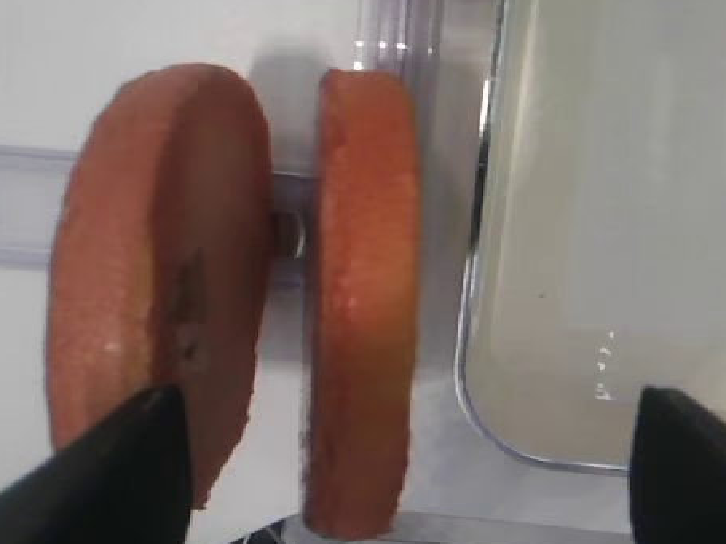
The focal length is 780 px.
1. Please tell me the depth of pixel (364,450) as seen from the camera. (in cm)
I'd say 12.8 centimeters.
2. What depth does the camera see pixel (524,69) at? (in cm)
About 20.3 centimeters.
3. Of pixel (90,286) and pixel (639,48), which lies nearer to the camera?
Going with pixel (90,286).
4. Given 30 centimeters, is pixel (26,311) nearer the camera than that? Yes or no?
yes
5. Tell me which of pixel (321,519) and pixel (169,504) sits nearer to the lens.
Pixel (169,504) is closest.
